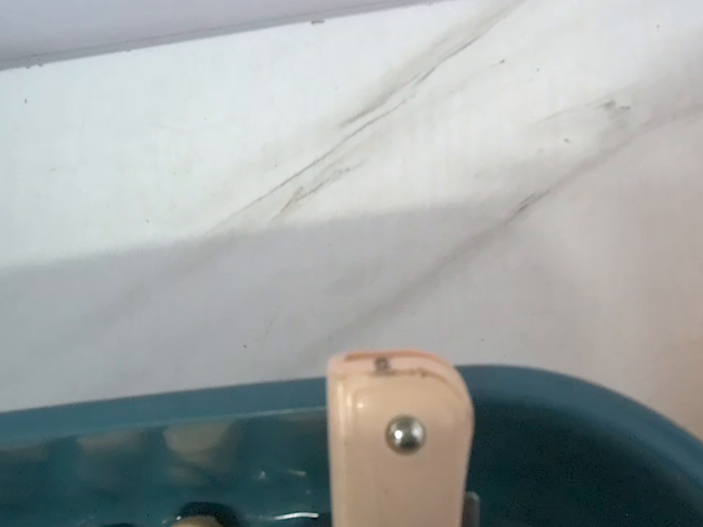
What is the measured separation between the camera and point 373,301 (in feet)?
0.56

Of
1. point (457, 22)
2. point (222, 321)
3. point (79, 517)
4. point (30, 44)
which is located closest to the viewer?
point (79, 517)

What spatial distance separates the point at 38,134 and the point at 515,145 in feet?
0.61

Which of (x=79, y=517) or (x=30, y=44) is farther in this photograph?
(x=30, y=44)

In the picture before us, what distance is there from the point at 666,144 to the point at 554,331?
66 mm

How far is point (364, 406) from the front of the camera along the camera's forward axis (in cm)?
9.2

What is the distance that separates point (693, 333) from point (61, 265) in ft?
0.67

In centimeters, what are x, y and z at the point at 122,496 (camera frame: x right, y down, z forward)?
(-6.1, 5.9, 14.9)

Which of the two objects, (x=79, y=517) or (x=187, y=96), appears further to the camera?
(x=187, y=96)

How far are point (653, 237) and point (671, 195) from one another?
1.4 cm

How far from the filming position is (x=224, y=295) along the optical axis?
186 mm

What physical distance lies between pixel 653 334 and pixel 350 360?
0.09 meters

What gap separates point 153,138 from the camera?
0.731 ft

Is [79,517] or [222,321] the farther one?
[222,321]

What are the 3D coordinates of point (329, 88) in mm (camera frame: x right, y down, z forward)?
(-7, -57, 211)

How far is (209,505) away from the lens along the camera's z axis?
151mm

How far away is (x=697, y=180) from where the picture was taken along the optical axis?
0.522 ft

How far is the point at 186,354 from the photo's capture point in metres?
0.18

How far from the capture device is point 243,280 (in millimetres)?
186

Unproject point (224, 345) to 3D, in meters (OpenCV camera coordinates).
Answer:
(-0.039, 0.025, 0.178)

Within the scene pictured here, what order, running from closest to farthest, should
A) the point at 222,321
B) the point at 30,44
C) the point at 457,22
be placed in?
the point at 222,321 < the point at 457,22 < the point at 30,44

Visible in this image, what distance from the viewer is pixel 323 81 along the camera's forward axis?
21.3 cm
